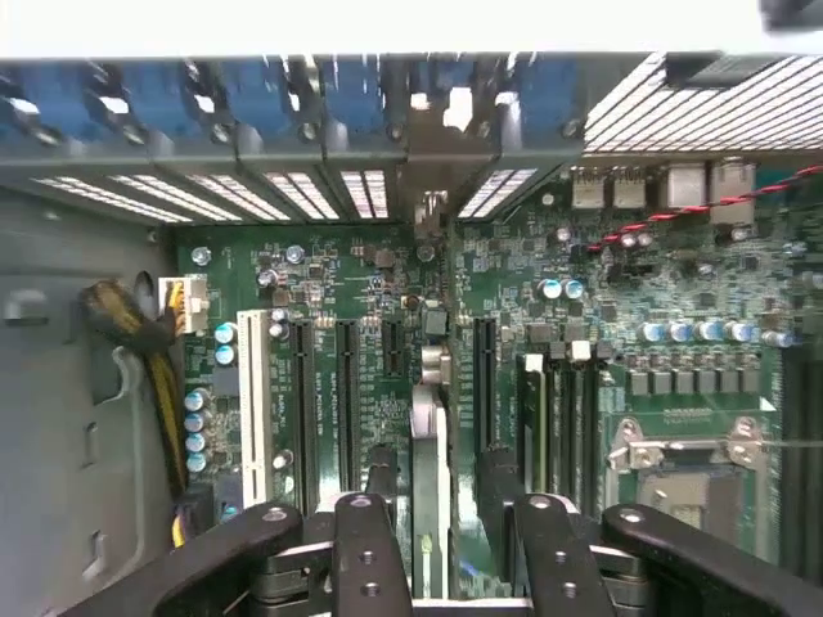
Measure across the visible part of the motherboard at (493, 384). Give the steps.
Actual size ≈ 27.4 cm
Endpoints: (187, 400), (785, 370)
Size in the image = √((785 − 187)² + (400 − 370)²) = 599 px
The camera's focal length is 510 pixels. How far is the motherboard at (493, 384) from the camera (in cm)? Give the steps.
Distance = focal length × actual size / size in the image = 510 × 27.4 / 599 = 23.3 cm
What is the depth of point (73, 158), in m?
0.118
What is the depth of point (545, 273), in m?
0.230
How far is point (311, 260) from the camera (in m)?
0.228
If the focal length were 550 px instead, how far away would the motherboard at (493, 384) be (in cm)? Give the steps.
Distance = focal length × actual size / size in the image = 550 × 27.4 / 599 = 25.2 cm
